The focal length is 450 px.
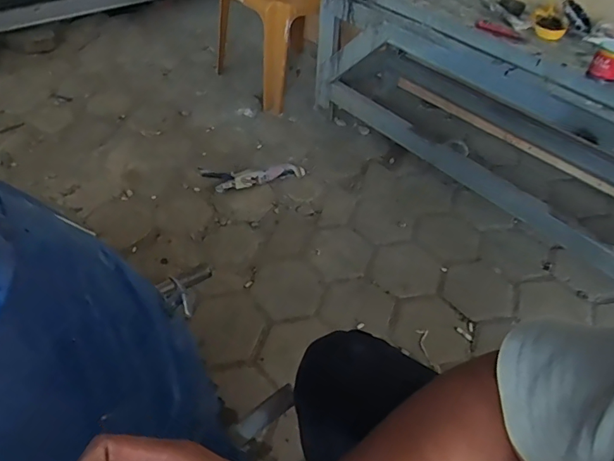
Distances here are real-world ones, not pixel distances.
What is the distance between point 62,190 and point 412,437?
142.0 cm

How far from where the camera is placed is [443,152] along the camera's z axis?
1.372 metres

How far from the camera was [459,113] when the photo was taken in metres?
1.700

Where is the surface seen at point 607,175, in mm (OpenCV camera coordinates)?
(892, -164, 1336)

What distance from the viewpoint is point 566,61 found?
3.344 ft

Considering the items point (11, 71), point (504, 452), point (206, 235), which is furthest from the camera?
point (11, 71)

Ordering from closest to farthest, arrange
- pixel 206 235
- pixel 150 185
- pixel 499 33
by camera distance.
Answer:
pixel 499 33
pixel 206 235
pixel 150 185

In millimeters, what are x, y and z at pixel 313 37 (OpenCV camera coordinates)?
(29, -846, 1977)

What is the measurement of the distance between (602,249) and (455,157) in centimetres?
46.6

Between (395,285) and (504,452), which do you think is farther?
(395,285)

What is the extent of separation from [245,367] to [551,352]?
0.822 metres

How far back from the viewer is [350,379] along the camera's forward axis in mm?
514

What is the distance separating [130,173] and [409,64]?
1.081m

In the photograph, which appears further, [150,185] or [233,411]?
[150,185]

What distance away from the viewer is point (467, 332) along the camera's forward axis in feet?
3.737

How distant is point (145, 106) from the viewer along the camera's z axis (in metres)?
1.760

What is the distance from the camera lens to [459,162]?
1334 millimetres

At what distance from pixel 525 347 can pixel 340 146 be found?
1319 millimetres

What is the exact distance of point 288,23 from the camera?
1.568 m

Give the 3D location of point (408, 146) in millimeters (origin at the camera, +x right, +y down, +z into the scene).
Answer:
(335, -277, 1493)

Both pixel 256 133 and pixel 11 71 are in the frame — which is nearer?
pixel 256 133

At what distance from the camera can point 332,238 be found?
1346mm

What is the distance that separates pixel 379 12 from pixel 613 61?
2.114 ft
